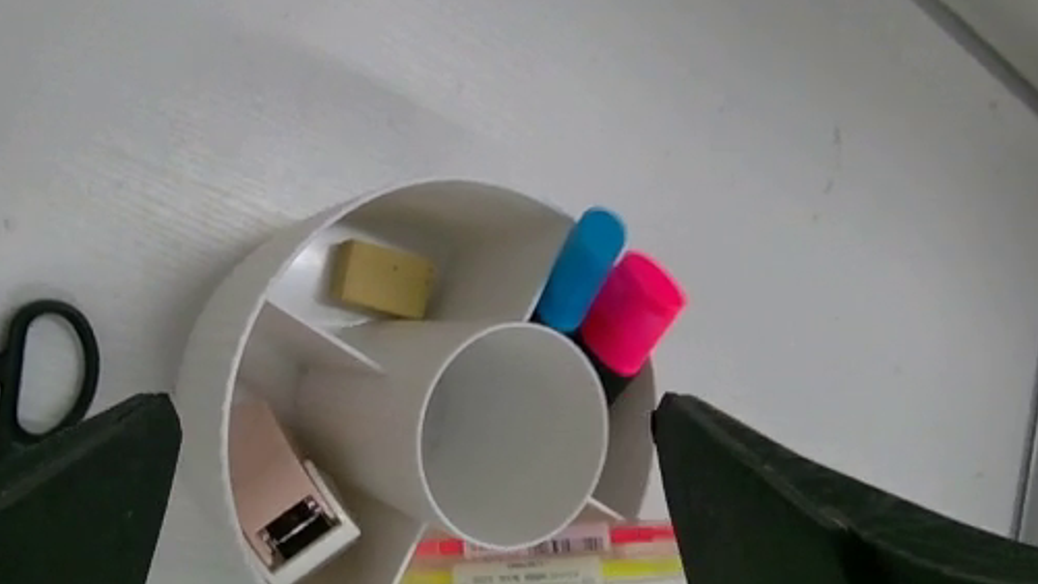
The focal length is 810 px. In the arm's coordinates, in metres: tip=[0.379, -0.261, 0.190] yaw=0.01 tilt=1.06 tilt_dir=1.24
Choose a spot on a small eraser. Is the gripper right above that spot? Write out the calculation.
Small eraser: pixel (373, 278)
Where the gripper would land: (249, 399)
Offset right in the image ≈ 0.051 m
Offset up in the image ≈ 0.041 m
Image right, in the arm's axes = (cos(yaw), sin(yaw)) = (cos(0.01), sin(0.01)) = (1.000, 0.010)
Image up, in the arm's axes = (-sin(yaw), cos(yaw)) = (-0.010, 1.000)
Move = offset right × image right + offset up × image up = 0.051 × (1.000, 0.010) + 0.041 × (-0.010, 1.000) = (0.051, 0.042) m
New position = tip + move = (0.379, -0.261) + (0.051, 0.042) = (0.430, -0.219) m
Distance to move = √(0.051² + 0.042²) = 0.066 m
Lined up (within 0.02 m)? 0.066 ≥ 0.02, so no
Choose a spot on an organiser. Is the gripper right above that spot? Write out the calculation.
Organiser: pixel (448, 218)
Where the gripper would land: (249, 399)
Offset right in the image ≈ 0.068 m
Offset up in the image ≈ 0.060 m
Image right, in the arm's axes = (cos(yaw), sin(yaw)) = (cos(0.01), sin(0.01)) = (1.000, 0.010)
Image up, in the arm's axes = (-sin(yaw), cos(yaw)) = (-0.010, 1.000)
Move = offset right × image right + offset up × image up = 0.068 × (1.000, 0.010) + 0.060 × (-0.010, 1.000) = (0.067, 0.061) m
New position = tip + move = (0.379, -0.261) + (0.067, 0.061) = (0.446, -0.200) m
Distance to move = √(0.067² + 0.061²) = 0.091 m
Lined up (within 0.02 m)? 0.091 ≥ 0.02, so no
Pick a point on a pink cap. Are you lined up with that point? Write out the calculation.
Pink cap: pixel (637, 305)
Where the gripper would land: (249, 399)
Offset right in the image ≈ 0.108 m
Offset up in the image ≈ 0.029 m
Image right, in the arm's axes = (cos(yaw), sin(yaw)) = (cos(0.01), sin(0.01)) = (1.000, 0.010)
Image up, in the arm's axes = (-sin(yaw), cos(yaw)) = (-0.010, 1.000)
Move = offset right × image right + offset up × image up = 0.108 × (1.000, 0.010) + 0.029 × (-0.010, 1.000) = (0.108, 0.030) m
New position = tip + move = (0.379, -0.261) + (0.108, 0.030) = (0.487, -0.231) m
Distance to move = √(0.108² + 0.030²) = 0.112 m
Lined up (within 0.02 m)? 0.112 ≥ 0.02, so no
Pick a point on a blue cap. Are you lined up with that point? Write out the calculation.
Blue cap: pixel (591, 249)
Where the gripper would land: (249, 399)
Offset right in the image ≈ 0.088 m
Offset up in the image ≈ 0.044 m
Image right, in the arm's axes = (cos(yaw), sin(yaw)) = (cos(0.01), sin(0.01)) = (1.000, 0.010)
Image up, in the arm's axes = (-sin(yaw), cos(yaw)) = (-0.010, 1.000)
Move = offset right × image right + offset up × image up = 0.088 × (1.000, 0.010) + 0.044 × (-0.010, 1.000) = (0.088, 0.045) m
New position = tip + move = (0.379, -0.261) + (0.088, 0.045) = (0.467, -0.216) m
Distance to move = √(0.088² + 0.045²) = 0.099 m
Lined up (within 0.02 m)? 0.099 ≥ 0.02, so no
